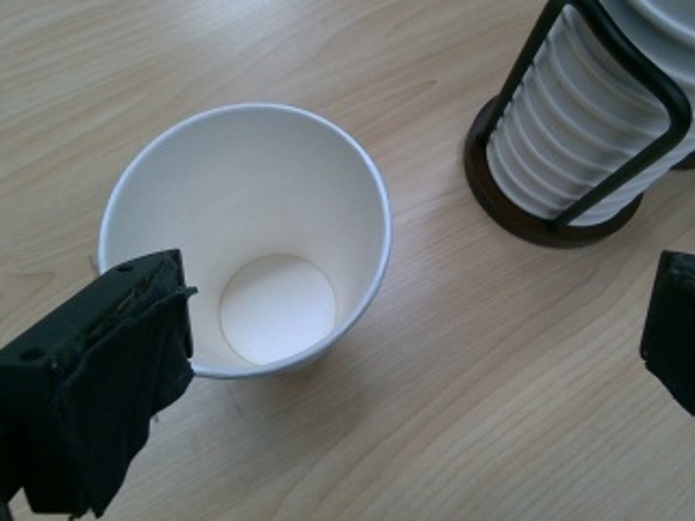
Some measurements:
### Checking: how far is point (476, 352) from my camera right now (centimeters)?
24.2 cm.

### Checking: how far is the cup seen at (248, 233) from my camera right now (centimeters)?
22.7 cm.

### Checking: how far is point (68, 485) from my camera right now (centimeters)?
6.3 cm.

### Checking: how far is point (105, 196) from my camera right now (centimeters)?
26.5 cm.

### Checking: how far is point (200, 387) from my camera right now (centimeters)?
23.1 cm.

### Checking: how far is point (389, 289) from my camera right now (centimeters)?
25.2 cm.

